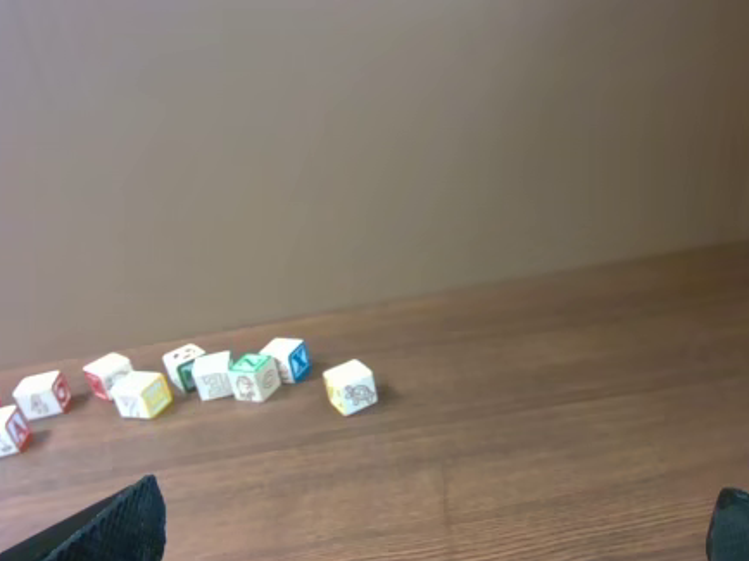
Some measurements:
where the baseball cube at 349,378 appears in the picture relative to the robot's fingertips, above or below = Above.
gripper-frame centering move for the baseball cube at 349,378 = Left by 7 centimeters, then down by 16 centimeters.
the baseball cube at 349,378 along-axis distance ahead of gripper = 31 centimeters.
